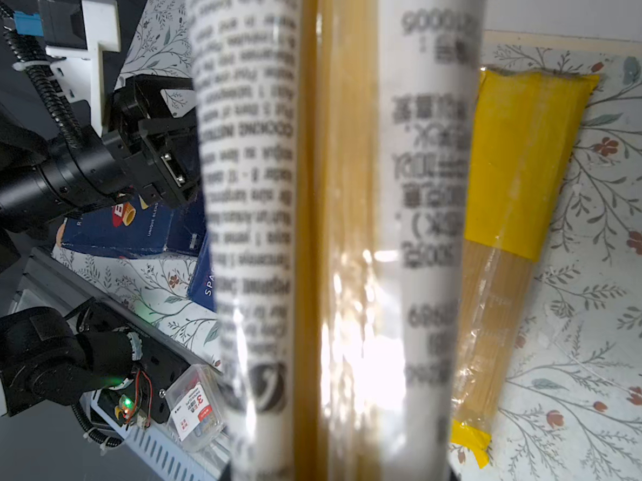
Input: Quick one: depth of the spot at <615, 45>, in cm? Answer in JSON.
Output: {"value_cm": 23.4}
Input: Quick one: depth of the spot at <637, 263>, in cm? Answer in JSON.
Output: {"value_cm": 26.3}
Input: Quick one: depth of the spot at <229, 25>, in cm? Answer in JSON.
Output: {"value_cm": 5.4}
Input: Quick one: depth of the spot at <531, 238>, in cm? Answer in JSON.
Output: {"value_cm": 27.8}
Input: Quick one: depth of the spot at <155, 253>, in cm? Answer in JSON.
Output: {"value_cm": 40.8}
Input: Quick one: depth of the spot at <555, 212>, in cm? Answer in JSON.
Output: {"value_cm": 29.3}
